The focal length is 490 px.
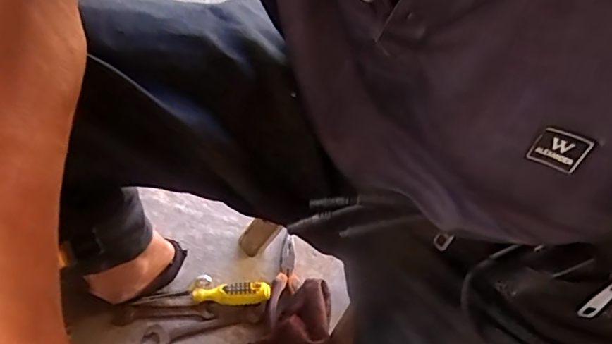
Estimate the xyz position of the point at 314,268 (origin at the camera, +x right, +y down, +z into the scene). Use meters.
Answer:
(0.014, 0.153, 0.770)

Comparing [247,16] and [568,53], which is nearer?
[568,53]

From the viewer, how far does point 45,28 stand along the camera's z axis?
24.5cm

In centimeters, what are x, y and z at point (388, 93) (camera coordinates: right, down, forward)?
(4.7, -4.5, 27.9)

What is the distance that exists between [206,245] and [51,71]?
54.7 centimetres

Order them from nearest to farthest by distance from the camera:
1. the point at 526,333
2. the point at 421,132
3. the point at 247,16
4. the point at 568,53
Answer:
the point at 568,53, the point at 421,132, the point at 526,333, the point at 247,16

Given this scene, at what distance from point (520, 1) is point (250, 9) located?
0.253 m

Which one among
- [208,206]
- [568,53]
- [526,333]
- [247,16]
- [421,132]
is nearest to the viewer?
[568,53]

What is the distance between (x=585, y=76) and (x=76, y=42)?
0.253 meters

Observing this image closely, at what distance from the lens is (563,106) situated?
0.206m

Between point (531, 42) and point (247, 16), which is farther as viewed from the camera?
point (247, 16)

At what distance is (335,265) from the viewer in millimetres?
769

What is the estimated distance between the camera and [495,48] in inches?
8.24

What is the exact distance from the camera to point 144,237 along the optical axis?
57.7 cm

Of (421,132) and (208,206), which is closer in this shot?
(421,132)

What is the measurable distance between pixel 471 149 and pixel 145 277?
1.654ft

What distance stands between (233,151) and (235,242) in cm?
41.0

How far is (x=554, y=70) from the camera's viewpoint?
0.199m

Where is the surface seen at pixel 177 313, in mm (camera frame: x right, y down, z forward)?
(-182, 200, 691)

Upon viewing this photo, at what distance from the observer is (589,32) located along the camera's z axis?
0.182m

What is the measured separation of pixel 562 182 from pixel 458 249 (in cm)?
10.8

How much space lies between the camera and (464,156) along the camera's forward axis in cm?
26.5

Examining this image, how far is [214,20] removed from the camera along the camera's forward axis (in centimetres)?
36.8
